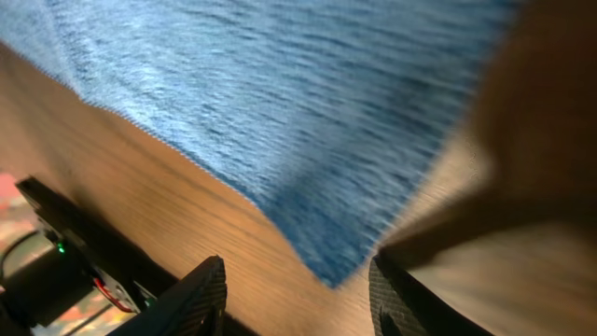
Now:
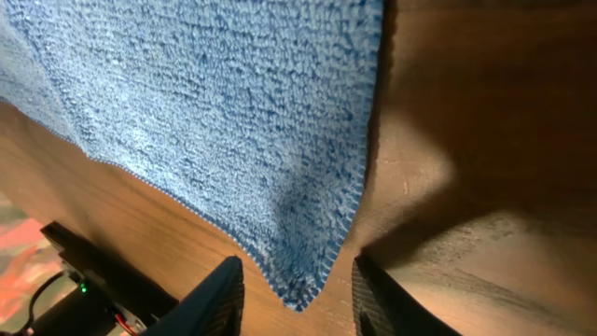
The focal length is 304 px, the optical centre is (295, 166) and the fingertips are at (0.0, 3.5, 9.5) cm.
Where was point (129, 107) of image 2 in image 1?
[139, 38]
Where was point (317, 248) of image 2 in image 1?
[361, 218]
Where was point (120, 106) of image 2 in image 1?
[129, 36]
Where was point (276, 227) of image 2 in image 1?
[307, 191]
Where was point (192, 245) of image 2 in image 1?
[192, 210]
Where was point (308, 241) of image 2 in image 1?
[349, 208]
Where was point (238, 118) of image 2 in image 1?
[288, 49]
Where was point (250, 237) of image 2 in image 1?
[272, 201]
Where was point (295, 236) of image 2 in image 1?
[331, 202]
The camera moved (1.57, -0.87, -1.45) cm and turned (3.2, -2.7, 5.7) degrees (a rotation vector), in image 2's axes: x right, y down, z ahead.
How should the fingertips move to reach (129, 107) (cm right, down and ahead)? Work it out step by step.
Same point in image 1: (139, 38)
Lens distortion: small
Without the rotation = (139, 38) rotated by (-3.2, 2.7, -5.7) degrees = (149, 75)
Disparity in y = 75 − 107 = -32 px
Pixels from centre = 75 − 166 = -91 px
Depth = (focal length × move down − pixels from centre × move ahead) ÷ disparity = (304 × (-0.87) − (-91) × (-1.45)) ÷ (-32) = (-264.48 − 131.95) ÷ (-32) = -396.43 ÷ (-32) = 12.4 cm
Right of the camera = (x − centre x) × depth ÷ focal length = (129 − 295) × 12.4 ÷ 304 = -6.8 cm
Down from the camera = (y − centre y) × depth ÷ focal length = (107 − 166) × 12.4 ÷ 304 = -2.4 cm
From the fingertips = (right, down, depth) − fingertips = (-6.8, -2.4, 12.4) − (0.0, 3.5, 9.5) = (-6.8, -5.9, 2.9) cm
Is that point where the fingertips would close? no
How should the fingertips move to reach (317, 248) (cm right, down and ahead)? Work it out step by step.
Same point in image 1: (361, 218)
Lens distortion: small
Without the rotation = (361, 218) rotated by (-3.2, 2.7, -5.7) degrees = (383, 229)
Disparity in x = 383 − 317 = 66 px
Pixels from centre = 383 − 295 = 88 px
Depth = (focal length × move right − pixels from centre × move ahead) ÷ disparity = (304 × 1.57 − 88 × (-1.45)) ÷ 66 = (477.28 − (-127.6)) ÷ 66 = 604.88 ÷ 66 = 9.2 cm
Right of the camera = (x − centre x) × depth ÷ focal length = (317 − 295) × 9.2 ÷ 304 = 0.7 cm
Down from the camera = (y − centre y) × depth ÷ focal length = (248 − 166) × 9.2 ÷ 304 = 2.5 cm
From the fingertips = (right, down, depth) − fingertips = (0.7, 2.5, 9.2) − (0.0, 3.5, 9.5) = (0.7, -1.0, -0.3) cm
Is that point where the fingertips would close? maybe
